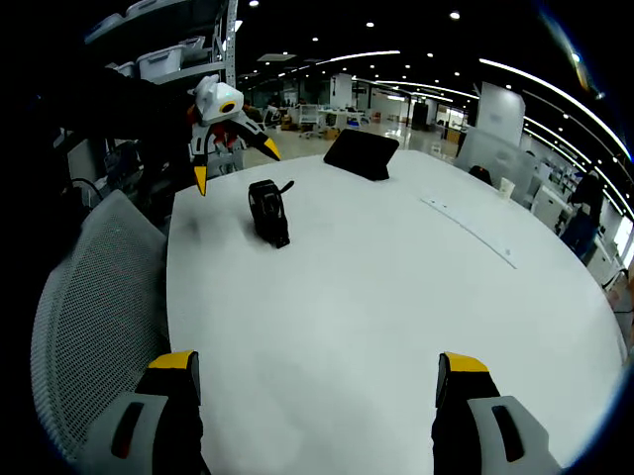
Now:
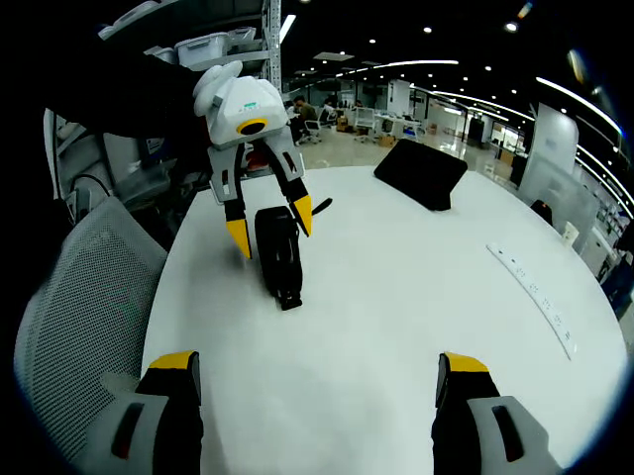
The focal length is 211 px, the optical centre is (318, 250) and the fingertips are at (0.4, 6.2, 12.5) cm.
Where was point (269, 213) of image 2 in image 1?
[258, 184]
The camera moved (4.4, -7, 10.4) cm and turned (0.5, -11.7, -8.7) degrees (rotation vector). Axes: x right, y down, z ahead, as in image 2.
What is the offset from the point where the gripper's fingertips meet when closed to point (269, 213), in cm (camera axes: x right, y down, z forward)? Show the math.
In image 1: (258, 184)
Lens distortion: small
Without the rotation = (258, 184) rotated by (-0.5, 11.7, 8.7) degrees = (313, 183)
Parallax in x = 313 - 269 = 44 px
Pixels from centre = 313 - 318 = -5 px
Depth = (focal length * move right - pixels from centre * move ahead) / parallax = (211 * 4.4 - (-5) * 10.4) / 44 = (928.4 - (-52)) / 44 = 980.4 / 44 = 22.3 cm
Right of the camera ≈ -5.3 cm
Down from the camera ≈ -4.1 cm
Offset = (right, down, depth) - fingertips = (-5.3, -4.1, 22.3) - (0.4, 6.2, 12.5) = (-5.7, -10.3, 9.8) cm
Between the fingers? no
